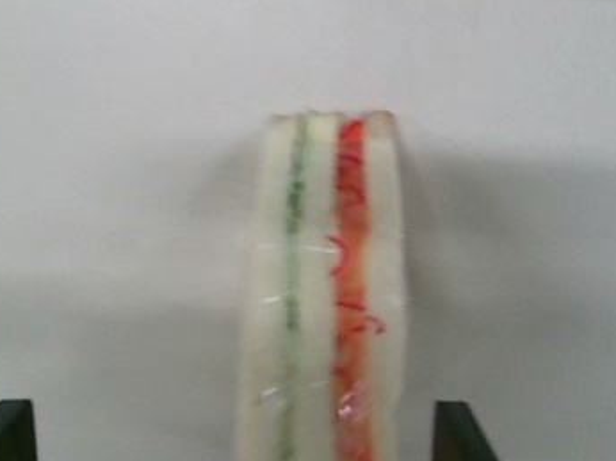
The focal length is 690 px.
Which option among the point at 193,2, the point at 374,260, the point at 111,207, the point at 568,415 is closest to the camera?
the point at 374,260

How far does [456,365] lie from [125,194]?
0.508 feet

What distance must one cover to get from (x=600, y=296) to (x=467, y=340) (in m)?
0.06

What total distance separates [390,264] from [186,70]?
0.11 metres

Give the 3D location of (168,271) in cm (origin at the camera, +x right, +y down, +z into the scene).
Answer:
(-5.8, 1.7, 28.8)

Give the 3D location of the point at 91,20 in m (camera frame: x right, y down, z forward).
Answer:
(-0.083, -0.081, 0.259)

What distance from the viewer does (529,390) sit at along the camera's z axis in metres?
0.30

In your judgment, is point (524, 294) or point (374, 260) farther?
point (524, 294)

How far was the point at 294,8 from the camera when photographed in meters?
0.26

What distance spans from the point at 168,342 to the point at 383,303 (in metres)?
0.11

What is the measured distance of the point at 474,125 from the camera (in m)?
0.27

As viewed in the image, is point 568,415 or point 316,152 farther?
point 568,415

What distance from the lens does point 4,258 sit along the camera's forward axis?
0.943 ft

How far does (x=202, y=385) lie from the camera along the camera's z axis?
302 mm

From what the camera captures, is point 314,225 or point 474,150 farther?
point 474,150

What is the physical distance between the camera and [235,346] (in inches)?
11.66

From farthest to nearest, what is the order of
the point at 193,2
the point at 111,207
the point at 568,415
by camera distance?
the point at 568,415 > the point at 111,207 > the point at 193,2

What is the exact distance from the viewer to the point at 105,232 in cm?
28.3

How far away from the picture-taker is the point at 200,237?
0.28 m

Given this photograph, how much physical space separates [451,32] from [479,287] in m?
0.10

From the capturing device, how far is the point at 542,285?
284 mm

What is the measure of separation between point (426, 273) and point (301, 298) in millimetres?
78

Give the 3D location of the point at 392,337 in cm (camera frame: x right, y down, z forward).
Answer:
(2.7, 3.4, 22.8)
